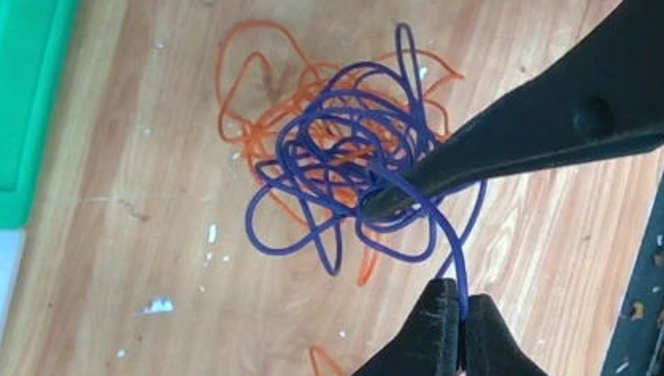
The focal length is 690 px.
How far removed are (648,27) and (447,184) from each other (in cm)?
6.6

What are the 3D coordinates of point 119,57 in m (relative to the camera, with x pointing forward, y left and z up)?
(0.333, 0.092, 0.058)

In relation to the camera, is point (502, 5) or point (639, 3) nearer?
point (639, 3)

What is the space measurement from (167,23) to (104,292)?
127 millimetres

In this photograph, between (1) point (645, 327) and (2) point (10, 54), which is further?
(1) point (645, 327)

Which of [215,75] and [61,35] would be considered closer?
[61,35]

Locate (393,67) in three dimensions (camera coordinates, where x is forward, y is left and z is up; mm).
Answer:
(334, -31, 58)

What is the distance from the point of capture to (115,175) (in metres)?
0.337

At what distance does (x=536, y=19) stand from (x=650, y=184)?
0.105m

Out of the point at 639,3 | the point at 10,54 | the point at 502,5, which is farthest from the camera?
the point at 502,5

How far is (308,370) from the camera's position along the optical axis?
1.129 feet

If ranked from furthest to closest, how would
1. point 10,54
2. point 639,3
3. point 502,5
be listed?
point 502,5 > point 10,54 > point 639,3

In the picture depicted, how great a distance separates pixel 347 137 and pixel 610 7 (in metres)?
0.150

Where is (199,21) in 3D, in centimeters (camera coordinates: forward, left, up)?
(33.2, 5.8, 7.6)

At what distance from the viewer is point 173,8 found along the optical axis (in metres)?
0.332

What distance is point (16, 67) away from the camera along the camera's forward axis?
0.293m

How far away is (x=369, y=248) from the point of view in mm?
342

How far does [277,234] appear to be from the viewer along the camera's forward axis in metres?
0.339

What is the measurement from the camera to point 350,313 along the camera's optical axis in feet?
1.123

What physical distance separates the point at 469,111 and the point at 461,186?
0.628ft

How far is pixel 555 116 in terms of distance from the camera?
11.8 cm

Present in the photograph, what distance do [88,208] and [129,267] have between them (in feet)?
0.105

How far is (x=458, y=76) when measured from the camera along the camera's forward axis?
33.5 centimetres
